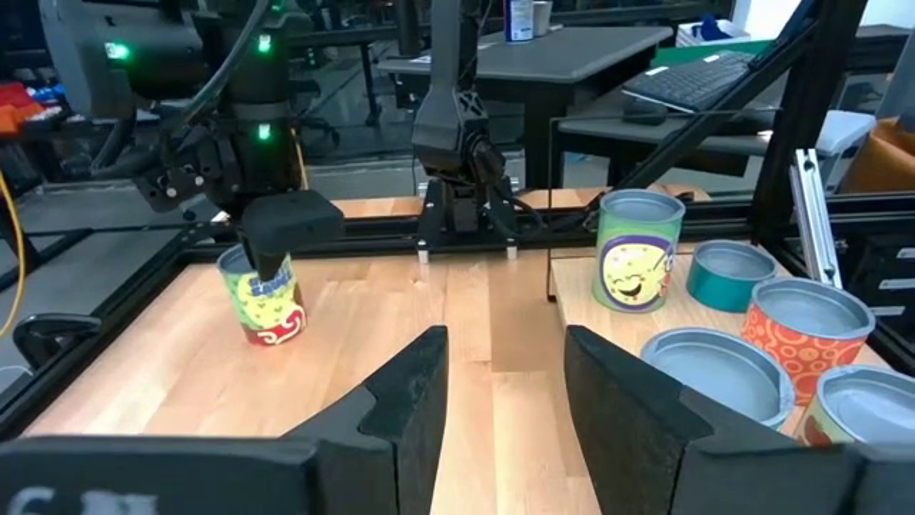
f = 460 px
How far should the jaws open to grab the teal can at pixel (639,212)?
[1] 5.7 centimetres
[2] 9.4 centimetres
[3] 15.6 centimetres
[1]

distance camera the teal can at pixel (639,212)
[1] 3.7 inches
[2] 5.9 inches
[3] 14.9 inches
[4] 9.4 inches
[3]

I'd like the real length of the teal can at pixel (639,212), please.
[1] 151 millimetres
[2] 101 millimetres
[2]

